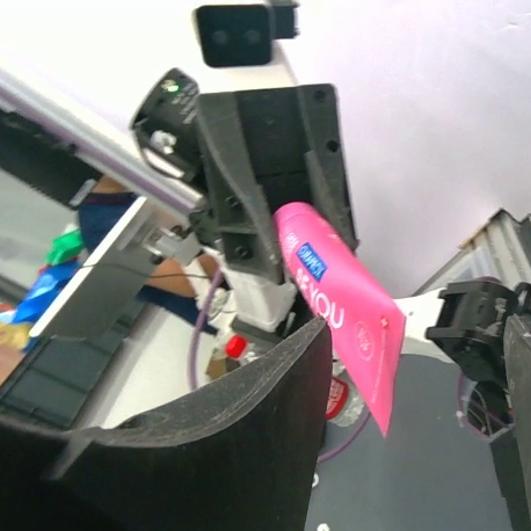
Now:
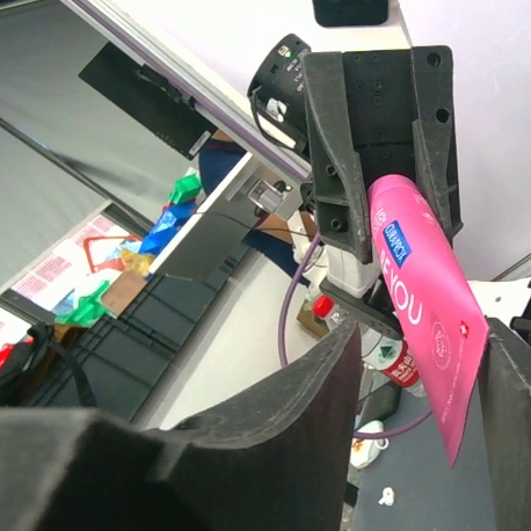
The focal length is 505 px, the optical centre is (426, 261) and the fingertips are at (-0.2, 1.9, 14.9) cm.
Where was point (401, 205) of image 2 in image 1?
[309, 229]
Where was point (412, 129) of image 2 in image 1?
[305, 159]
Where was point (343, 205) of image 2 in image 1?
[249, 233]
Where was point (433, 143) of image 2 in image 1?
[327, 171]
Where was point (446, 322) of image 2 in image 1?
[368, 320]
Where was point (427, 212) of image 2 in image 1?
[332, 233]
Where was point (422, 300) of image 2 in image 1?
[343, 306]
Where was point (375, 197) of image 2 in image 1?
[281, 224]
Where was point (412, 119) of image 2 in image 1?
[305, 151]
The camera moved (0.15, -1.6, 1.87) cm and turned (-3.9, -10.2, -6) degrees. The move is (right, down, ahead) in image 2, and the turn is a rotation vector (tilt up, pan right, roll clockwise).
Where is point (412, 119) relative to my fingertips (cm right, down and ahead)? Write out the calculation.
In image 1: (305, 151)
Lens distortion: small
Corrected for the turn = (305, 151) rotated by (3.9, 10.2, 6) degrees = (409, 110)
Disparity in y = 110 - 119 = -9 px, too small to triangulate
Estimated depth ~ 28.1 cm
Right of the camera = (x - centre x) * depth / focal length = (412 - 426) * 28.1 / 505 = -0.8 cm
Down from the camera = (y - centre y) * depth / focal length = (119 - 261) * 28.1 / 505 = -7.9 cm
From the fingertips = (right, down, depth) - fingertips = (-0.8, -7.9, 28.1) - (-0.2, 1.9, 14.9) = (-0.6, -9.8, 13.2) cm
Between the fingers? no
